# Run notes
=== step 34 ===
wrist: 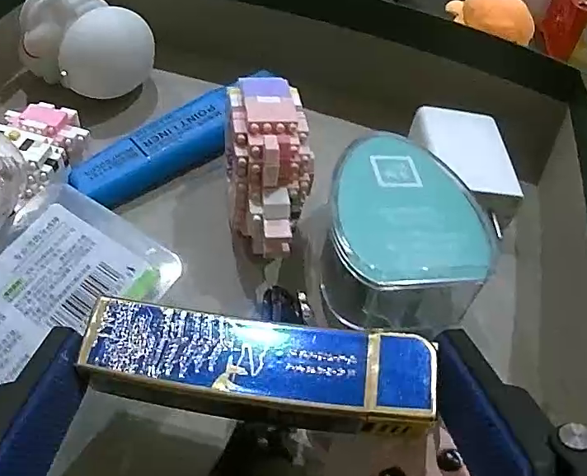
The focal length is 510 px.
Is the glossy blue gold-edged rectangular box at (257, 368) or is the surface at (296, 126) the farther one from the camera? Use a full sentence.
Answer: Measured from the camera, the farther of the glossy blue gold-edged rectangular box at (257, 368) and the surface at (296, 126) is the surface at (296, 126).
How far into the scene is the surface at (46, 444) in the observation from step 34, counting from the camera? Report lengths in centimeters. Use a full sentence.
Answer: The photo places the surface at (46, 444) in the observation from step 34 at a depth of 8.5 centimetres.
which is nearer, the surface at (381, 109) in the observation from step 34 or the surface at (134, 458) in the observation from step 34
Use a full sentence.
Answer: From the camera's viewpoint, the closer of the surface at (381, 109) in the observation from step 34 and the surface at (134, 458) in the observation from step 34 is the surface at (134, 458) in the observation from step 34.
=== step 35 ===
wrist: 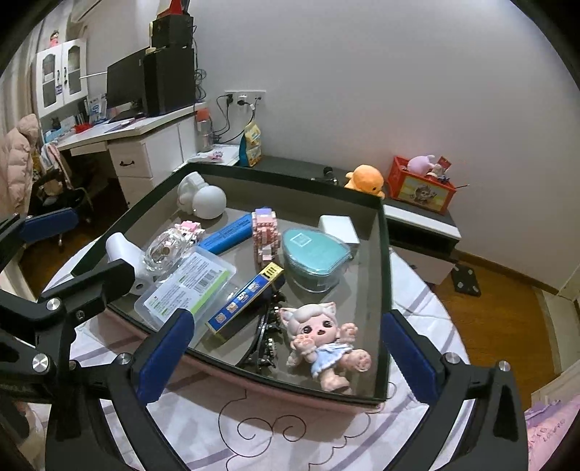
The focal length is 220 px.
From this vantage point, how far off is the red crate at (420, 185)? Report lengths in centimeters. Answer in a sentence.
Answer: The distance between the camera and the red crate at (420, 185) comes out to 89.8 centimetres.
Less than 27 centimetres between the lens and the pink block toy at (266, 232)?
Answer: yes
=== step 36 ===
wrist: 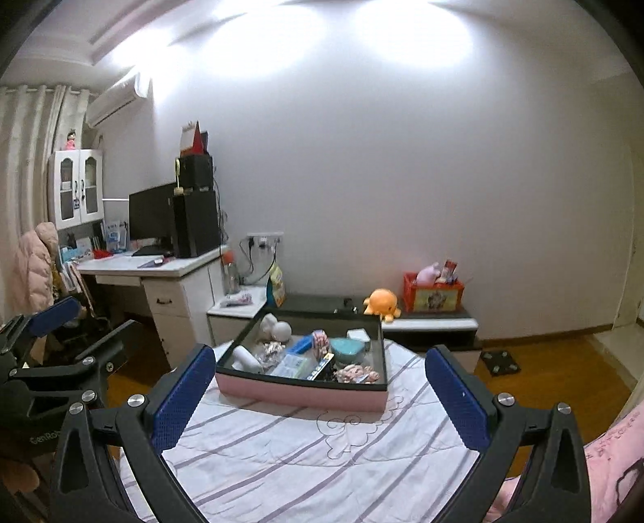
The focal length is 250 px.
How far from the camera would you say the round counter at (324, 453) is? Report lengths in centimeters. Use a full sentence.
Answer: The camera sees the round counter at (324, 453) at a depth of 26.4 centimetres.
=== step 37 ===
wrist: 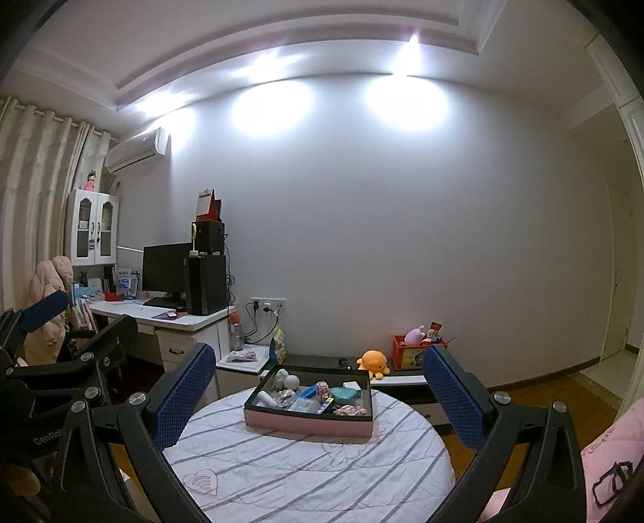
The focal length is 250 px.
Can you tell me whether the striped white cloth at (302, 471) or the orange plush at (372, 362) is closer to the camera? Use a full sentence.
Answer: Of the striped white cloth at (302, 471) and the orange plush at (372, 362), the shallower in depth is the striped white cloth.
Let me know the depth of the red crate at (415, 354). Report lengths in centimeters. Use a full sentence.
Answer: The camera sees the red crate at (415, 354) at a depth of 137.1 centimetres.
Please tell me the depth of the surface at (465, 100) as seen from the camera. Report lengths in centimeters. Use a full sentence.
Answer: The z-distance from the camera to the surface at (465, 100) is 139.4 centimetres.
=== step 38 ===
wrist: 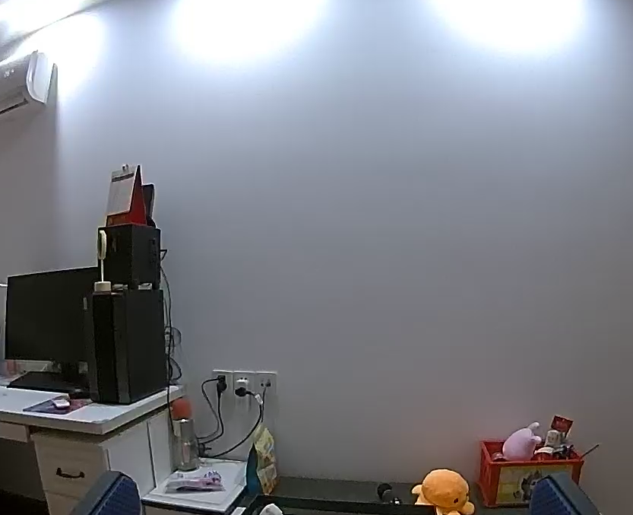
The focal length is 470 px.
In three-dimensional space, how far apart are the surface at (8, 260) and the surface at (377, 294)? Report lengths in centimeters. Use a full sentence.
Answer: The estimated distance from the surface at (377, 294) to the surface at (8, 260) is 176.4 centimetres.
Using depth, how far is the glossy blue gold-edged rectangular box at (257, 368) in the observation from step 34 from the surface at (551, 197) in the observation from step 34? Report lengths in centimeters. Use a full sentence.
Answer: The estimated distance from the surface at (551, 197) in the observation from step 34 to the glossy blue gold-edged rectangular box at (257, 368) in the observation from step 34 is 16.3 centimetres.
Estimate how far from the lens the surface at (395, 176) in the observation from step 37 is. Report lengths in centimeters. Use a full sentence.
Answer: Along the camera's viewing axis, the surface at (395, 176) in the observation from step 37 is 153.4 centimetres out.
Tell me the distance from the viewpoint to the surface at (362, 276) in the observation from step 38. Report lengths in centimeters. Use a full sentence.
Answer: The depth of the surface at (362, 276) in the observation from step 38 is 161.8 centimetres.
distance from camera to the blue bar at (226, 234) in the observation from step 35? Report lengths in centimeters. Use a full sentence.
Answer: Measured from the camera, the blue bar at (226, 234) in the observation from step 35 is 25.2 centimetres away.
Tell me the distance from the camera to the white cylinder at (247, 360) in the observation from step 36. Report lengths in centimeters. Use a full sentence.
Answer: Looking through the camera, the white cylinder at (247, 360) in the observation from step 36 is about 40.1 centimetres away.
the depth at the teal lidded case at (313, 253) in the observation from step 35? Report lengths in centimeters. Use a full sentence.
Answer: From the lens, the teal lidded case at (313, 253) in the observation from step 35 is about 21.1 centimetres away.
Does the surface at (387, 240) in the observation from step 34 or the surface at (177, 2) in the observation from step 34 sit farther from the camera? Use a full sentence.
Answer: Between the surface at (387, 240) in the observation from step 34 and the surface at (177, 2) in the observation from step 34, the object deeper in the scene is the surface at (177, 2) in the observation from step 34.
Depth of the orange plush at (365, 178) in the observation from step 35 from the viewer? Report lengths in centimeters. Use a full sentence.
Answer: The camera is separated from the orange plush at (365, 178) in the observation from step 35 by 89.5 centimetres.
